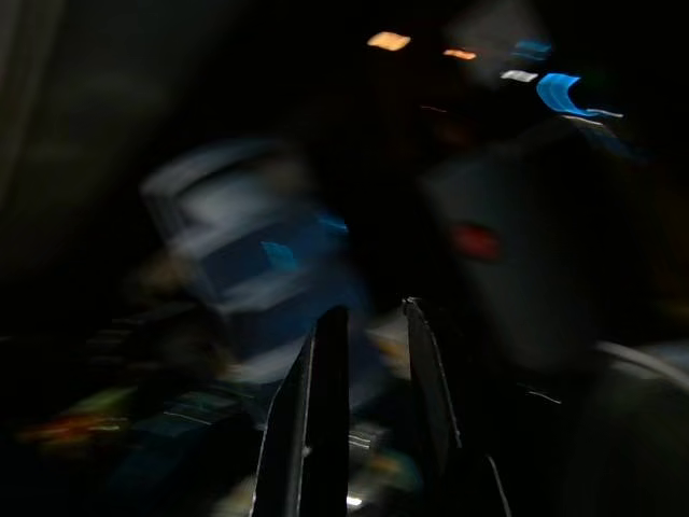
Question: Estimate depth: the surface at <88, 21>. Report lengths in centimetres. No need to be exact.
Answer: 50 centimetres

Question: Estimate depth: the surface at <480, 279>. Report lengths in centimetres. No need to be exact.
Answer: 47 centimetres

Question: Estimate depth: the surface at <434, 436>. Report lengths in centimetres. No need to be exact.
Answer: 7 centimetres

Question: Estimate depth: the surface at <221, 233>. Report lengths in centimetres. No need to be exact.
Answer: 58 centimetres

Question: Estimate depth: the surface at <96, 154>. Report lengths in centimetres. No need to be exact.
Answer: 83 centimetres

Question: Estimate depth: the surface at <291, 476>. Report lengths in centimetres. No need to be exact.
Answer: 6 centimetres

Question: Can you tell how far the surface at <40, 56> is from the camera in centimetres? No need to be exact.
Answer: 52 centimetres

